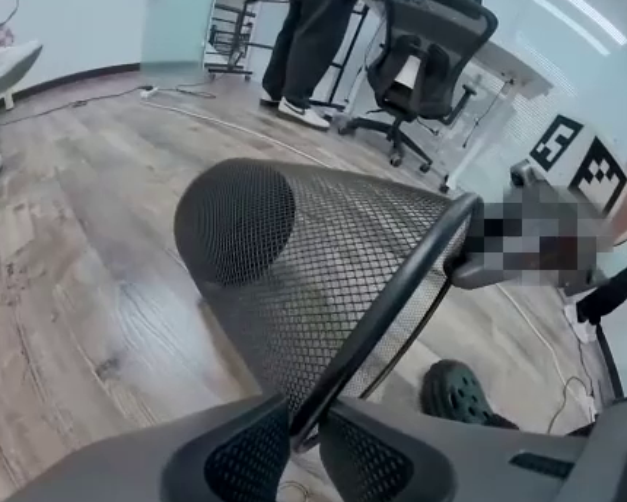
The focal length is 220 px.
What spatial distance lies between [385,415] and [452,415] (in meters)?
0.30

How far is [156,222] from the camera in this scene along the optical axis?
1.249 ft

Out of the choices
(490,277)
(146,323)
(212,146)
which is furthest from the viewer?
(212,146)

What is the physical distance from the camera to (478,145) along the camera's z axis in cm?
117.8

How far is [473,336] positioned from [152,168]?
93.4 cm

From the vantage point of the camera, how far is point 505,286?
0.72 meters

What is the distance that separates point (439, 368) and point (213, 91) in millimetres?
1998

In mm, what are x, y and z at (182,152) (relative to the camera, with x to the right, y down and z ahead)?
(-397, -319, 610)

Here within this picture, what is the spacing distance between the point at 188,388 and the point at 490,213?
0.40 meters

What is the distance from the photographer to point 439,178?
4.947 ft

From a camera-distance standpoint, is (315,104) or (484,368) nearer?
(484,368)

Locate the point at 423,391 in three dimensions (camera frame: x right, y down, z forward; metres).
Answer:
(0.190, 0.230, 0.303)

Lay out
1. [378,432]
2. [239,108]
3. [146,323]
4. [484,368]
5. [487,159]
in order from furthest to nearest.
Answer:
1. [487,159]
2. [239,108]
3. [484,368]
4. [146,323]
5. [378,432]

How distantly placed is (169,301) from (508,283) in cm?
113.0

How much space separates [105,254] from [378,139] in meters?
1.79

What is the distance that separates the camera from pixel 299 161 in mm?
793

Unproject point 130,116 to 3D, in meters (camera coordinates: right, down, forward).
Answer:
(-0.805, -0.649, 0.760)

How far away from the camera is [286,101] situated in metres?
1.14

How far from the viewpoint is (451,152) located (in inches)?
57.16

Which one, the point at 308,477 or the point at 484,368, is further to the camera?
the point at 484,368

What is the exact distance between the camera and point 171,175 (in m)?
0.50

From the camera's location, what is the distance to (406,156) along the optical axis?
5.021 ft
